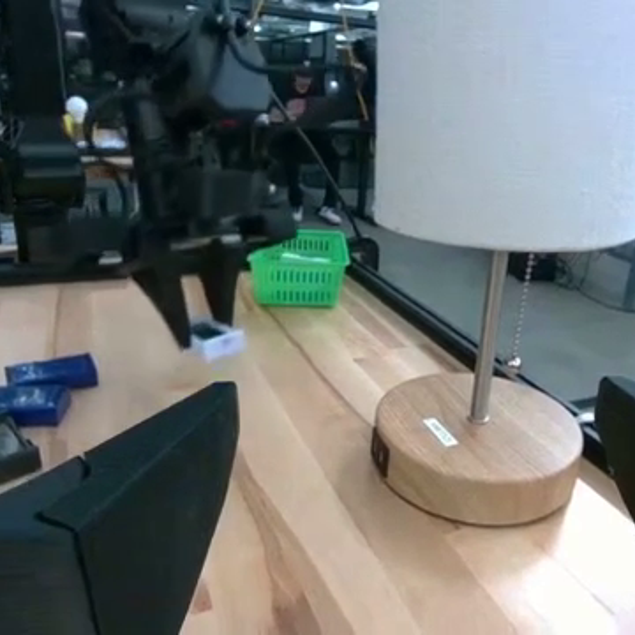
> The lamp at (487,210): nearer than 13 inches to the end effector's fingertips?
yes
